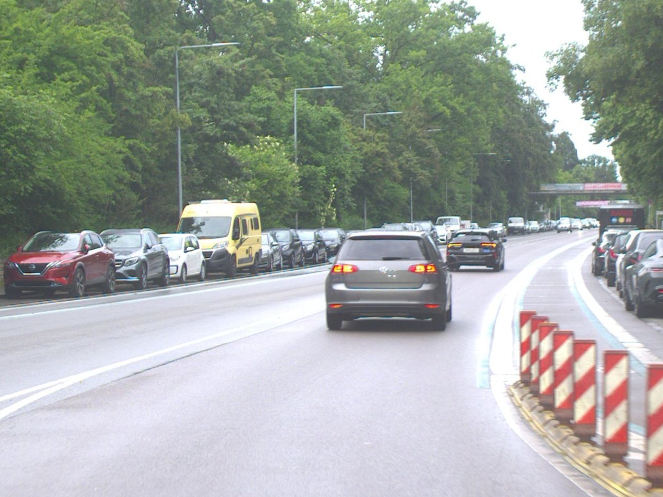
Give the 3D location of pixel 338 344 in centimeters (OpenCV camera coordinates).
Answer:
(9, 118, 2278)

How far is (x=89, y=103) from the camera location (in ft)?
172

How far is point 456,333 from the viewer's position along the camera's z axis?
25.2 m

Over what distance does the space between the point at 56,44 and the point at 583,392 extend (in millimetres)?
45624

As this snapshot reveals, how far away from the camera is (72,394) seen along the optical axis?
16294 millimetres

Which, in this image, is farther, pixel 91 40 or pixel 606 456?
pixel 91 40

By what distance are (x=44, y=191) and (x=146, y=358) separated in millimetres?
33871

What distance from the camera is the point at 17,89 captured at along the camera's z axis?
47.7 m

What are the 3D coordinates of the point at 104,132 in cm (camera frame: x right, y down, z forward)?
(-645, -329, 5216)

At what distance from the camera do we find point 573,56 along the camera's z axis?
65.2m

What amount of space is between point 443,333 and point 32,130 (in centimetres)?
2419

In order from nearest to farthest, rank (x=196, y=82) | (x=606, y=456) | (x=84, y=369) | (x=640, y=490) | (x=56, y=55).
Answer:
1. (x=640, y=490)
2. (x=606, y=456)
3. (x=84, y=369)
4. (x=56, y=55)
5. (x=196, y=82)

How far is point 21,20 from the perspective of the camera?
5594 cm

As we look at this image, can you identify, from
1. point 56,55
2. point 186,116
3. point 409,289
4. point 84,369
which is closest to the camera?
point 84,369

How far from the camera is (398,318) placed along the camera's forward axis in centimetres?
2519

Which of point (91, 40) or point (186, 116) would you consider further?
point (186, 116)

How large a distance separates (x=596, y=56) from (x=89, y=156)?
21.0 metres

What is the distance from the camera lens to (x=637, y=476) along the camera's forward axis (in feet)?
33.4

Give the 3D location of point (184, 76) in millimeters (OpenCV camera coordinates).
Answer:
(-5434, -6330, 67942)

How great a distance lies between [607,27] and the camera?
66.4m

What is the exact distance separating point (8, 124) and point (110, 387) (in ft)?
103

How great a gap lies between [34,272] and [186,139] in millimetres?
23005

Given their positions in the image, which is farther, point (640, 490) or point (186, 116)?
point (186, 116)
